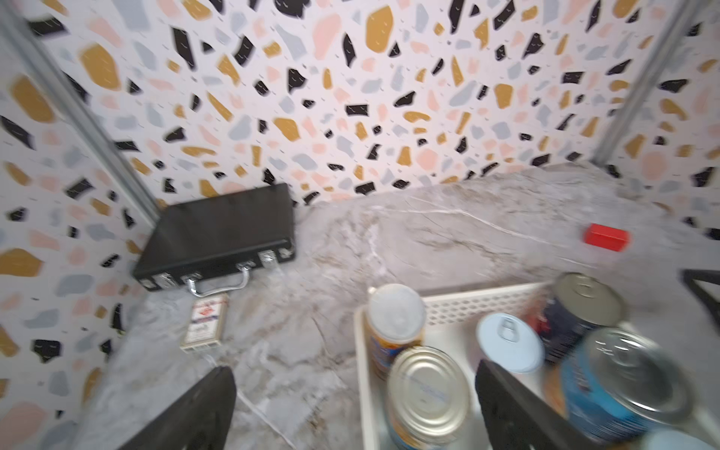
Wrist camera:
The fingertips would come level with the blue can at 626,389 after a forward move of 3.3 in.
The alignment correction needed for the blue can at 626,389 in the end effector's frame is 9.7 in to the right and 5.3 in down.
